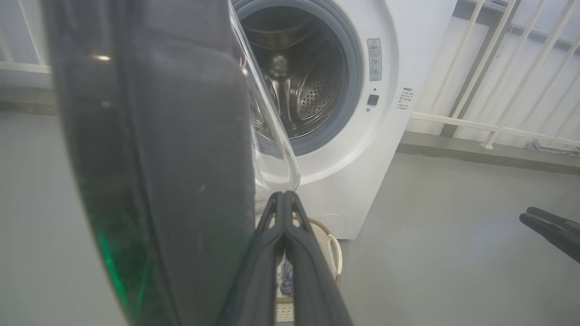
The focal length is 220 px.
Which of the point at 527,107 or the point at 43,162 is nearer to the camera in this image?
the point at 43,162

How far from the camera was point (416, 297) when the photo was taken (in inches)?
22.89

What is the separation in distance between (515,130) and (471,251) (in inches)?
41.56

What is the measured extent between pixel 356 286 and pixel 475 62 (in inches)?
54.83

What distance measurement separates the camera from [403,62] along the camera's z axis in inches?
16.81

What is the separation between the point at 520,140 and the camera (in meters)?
1.39

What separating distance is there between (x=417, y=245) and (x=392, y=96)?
547mm

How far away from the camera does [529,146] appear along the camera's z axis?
141.2 cm

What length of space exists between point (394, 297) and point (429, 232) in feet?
1.10

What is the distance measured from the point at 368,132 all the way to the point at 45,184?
1.06m

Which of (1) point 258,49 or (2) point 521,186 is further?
(2) point 521,186

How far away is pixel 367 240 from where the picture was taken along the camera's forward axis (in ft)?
2.40

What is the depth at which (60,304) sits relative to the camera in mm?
447

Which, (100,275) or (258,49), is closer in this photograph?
(100,275)

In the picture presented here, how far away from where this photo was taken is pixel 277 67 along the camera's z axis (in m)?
0.73

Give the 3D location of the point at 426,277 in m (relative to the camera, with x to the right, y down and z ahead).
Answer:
(0.403, 0.350, 0.639)

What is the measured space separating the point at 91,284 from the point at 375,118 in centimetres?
75.3

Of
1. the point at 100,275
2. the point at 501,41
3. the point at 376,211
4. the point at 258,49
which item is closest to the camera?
the point at 100,275

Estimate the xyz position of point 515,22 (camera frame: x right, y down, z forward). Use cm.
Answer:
(113.1, -67.4, 103.6)

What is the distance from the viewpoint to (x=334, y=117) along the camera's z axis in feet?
1.67

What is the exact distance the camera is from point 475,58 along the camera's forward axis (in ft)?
3.99

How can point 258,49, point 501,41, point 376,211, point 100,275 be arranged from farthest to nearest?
point 501,41 > point 376,211 > point 258,49 > point 100,275

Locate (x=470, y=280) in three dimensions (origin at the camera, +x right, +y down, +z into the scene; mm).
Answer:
(543, 369, 644)
